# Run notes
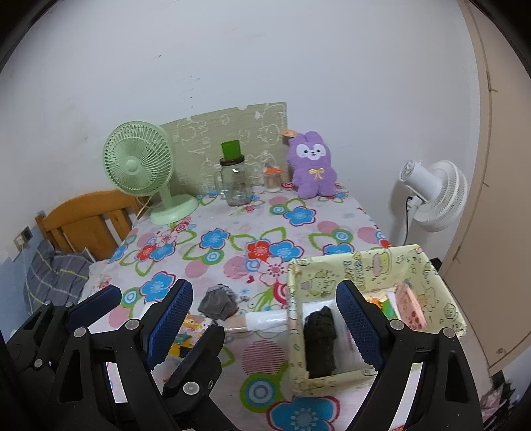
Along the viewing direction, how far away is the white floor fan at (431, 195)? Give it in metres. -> ~0.543 meters.
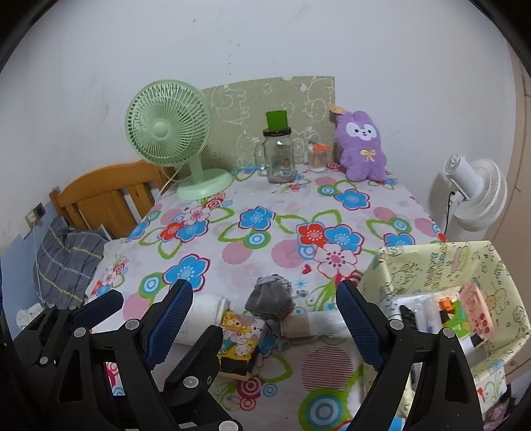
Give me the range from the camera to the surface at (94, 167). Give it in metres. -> ~0.647 meters.
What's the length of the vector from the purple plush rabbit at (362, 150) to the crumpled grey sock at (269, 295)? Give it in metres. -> ~0.443 meters.
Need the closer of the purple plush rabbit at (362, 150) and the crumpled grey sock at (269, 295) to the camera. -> The crumpled grey sock.
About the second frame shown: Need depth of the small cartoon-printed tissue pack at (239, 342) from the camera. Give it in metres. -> ~0.196 meters.
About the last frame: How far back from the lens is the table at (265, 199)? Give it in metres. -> ~0.473 meters.
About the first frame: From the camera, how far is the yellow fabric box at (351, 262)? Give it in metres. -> ~0.243 meters.
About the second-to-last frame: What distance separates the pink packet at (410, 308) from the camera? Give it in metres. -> ~0.213 meters.
